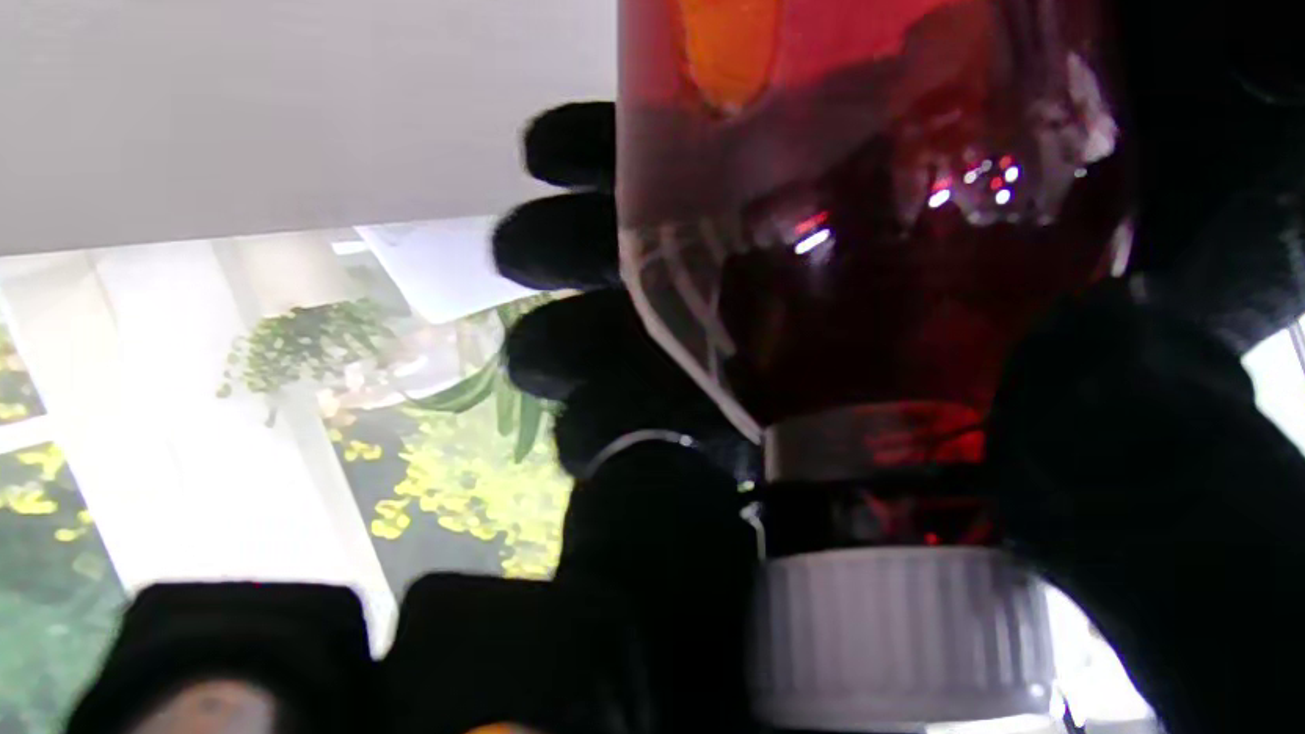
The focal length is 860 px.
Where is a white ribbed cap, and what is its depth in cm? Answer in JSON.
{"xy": [904, 646], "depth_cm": 7.8}
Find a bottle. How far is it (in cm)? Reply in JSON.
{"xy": [868, 286], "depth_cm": 8.7}
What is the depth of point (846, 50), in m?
0.087
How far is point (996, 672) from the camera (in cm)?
7.7
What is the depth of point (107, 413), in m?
0.424
